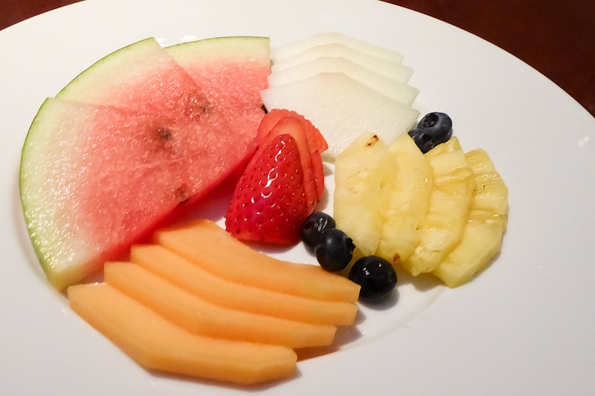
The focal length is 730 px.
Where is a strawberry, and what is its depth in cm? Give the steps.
Location: (270, 195)
Edges: (257, 241), (286, 134)
Size in pixels = sqrt((286 - 257)^2 + (241 - 134)^2) = 111 px
Actual size ≈ 4.7 cm
Distance from the camera = focal length * actual size / size in pixels = 730 * 4.7 / 111 = 30.9 cm
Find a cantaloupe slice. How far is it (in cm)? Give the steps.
Location: (210, 313)
Edges: (105, 278), (326, 345)
Size in pixels = sqrt((326 - 105)^2 + (345 - 278)^2) = 231 px
Actual size ≈ 8.3 cm
Distance from the camera = focal length * actual size / size in pixels = 730 * 8.3 / 231 = 26.2 cm
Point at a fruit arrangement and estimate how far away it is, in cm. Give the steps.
Location: (276, 197)
Edges: (23, 208), (503, 186)
Size in pixels = sqrt((503 - 23)^2 + (208 - 186)^2) = 481 px
Actual size ≈ 20.3 cm
Distance from the camera = focal length * actual size / size in pixels = 730 * 20.3 / 481 = 30.8 cm
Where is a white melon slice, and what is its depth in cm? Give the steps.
Location: (342, 108)
Edges: (262, 92), (412, 123)
Size in pixels = sqrt((412 - 262)^2 + (123 - 92)^2) = 153 px
Actual size ≈ 7.6 cm
Distance from the camera = focal length * actual size / size in pixels = 730 * 7.6 / 153 = 36.3 cm
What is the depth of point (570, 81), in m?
0.452
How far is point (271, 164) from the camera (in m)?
0.306
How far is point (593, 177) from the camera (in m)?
0.328
